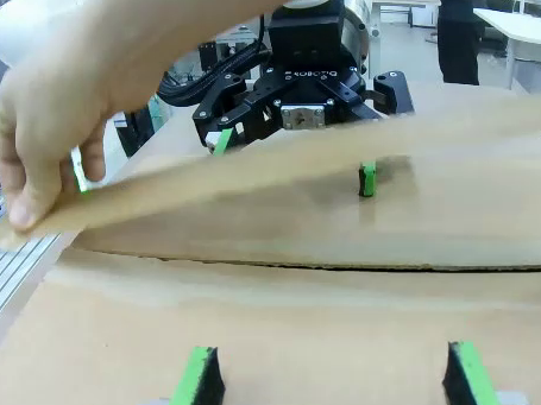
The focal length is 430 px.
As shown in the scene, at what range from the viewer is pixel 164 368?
160 millimetres

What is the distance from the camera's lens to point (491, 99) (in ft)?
2.176

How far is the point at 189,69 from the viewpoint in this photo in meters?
2.296

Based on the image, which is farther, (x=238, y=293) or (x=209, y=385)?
(x=238, y=293)

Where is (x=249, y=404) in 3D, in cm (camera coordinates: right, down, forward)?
(-0.8, 6.7, 13.3)

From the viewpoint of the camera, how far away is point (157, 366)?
0.164 m

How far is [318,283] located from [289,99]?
17.5 cm

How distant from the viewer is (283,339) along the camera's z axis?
0.150 m

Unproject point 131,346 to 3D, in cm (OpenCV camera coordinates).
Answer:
(-6.2, 6.2, 17.4)

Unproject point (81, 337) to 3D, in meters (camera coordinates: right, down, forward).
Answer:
(-0.090, 0.062, 0.182)

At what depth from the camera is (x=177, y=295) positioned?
0.594 ft

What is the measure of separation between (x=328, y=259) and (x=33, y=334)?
15.7 cm

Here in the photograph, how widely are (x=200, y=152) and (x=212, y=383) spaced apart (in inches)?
18.54

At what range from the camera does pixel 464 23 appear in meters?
1.680

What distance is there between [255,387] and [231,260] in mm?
92

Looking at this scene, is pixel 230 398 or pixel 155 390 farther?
pixel 155 390

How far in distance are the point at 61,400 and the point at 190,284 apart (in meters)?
0.080

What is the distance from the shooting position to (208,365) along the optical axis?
119 millimetres

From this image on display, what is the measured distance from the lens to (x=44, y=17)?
0.539 meters
